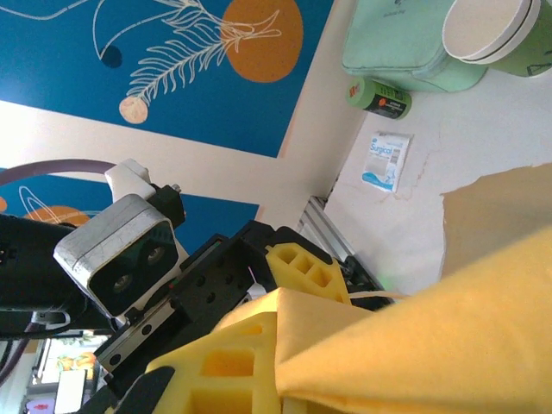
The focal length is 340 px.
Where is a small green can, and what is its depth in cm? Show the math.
Location: (380, 94)
Edge pixels: (349, 88), (410, 109)
Apparent span = √((410 − 349)² + (109 − 88)²) = 65 px
Actual span ≈ 11.6 cm
Depth = focal length × actual span / apparent span = 340 × 11.6 / 65 = 60.7 cm
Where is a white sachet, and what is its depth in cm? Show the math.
Location: (385, 161)
Edge pixels: (377, 188), (392, 133)
Apparent span = √((392 − 377)² + (188 − 133)²) = 57 px
Actual span ≈ 10.3 cm
Depth = focal length × actual span / apparent span = 340 × 10.3 / 57 = 61.4 cm
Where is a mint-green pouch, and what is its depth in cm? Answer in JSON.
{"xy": [401, 52], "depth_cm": 50.2}
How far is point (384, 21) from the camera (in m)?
0.548
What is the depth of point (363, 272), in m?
0.633
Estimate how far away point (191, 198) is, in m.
0.746
